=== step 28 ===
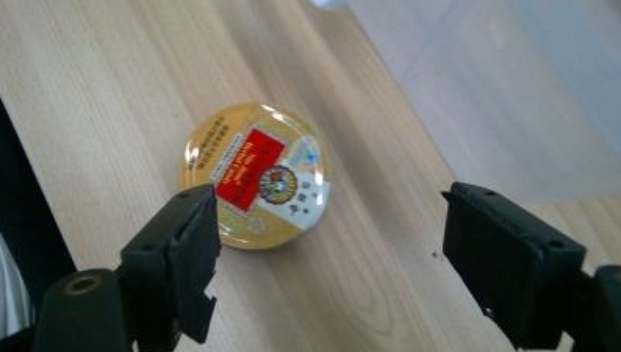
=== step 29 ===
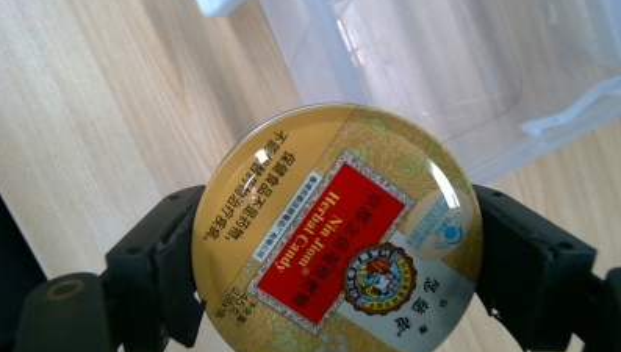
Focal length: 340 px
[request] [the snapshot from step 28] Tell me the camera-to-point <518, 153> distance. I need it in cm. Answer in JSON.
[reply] {"answer_cm": 19.3}
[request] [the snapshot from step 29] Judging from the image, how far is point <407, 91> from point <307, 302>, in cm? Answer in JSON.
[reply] {"answer_cm": 21.1}
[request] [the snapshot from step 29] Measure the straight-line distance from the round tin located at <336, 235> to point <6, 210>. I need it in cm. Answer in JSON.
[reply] {"answer_cm": 26.6}
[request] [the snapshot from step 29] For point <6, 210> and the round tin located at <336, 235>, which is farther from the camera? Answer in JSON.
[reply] {"answer": "point <6, 210>"}
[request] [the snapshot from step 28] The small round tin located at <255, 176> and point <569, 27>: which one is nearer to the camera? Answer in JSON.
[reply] {"answer": "small round tin located at <255, 176>"}
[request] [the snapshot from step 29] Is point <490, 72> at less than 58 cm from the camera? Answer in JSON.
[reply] {"answer": true}
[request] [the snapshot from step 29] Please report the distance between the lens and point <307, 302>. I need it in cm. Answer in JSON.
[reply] {"answer_cm": 7.8}
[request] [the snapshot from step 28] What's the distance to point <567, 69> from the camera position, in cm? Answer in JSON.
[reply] {"answer_cm": 20.7}
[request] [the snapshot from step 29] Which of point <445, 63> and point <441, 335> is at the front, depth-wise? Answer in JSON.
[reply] {"answer": "point <441, 335>"}
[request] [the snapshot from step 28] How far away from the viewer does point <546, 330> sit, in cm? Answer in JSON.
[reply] {"answer_cm": 6.8}
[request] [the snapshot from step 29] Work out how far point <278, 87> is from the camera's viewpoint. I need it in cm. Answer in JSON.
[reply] {"answer_cm": 23.4}
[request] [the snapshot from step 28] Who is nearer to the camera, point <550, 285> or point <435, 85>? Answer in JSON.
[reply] {"answer": "point <550, 285>"}
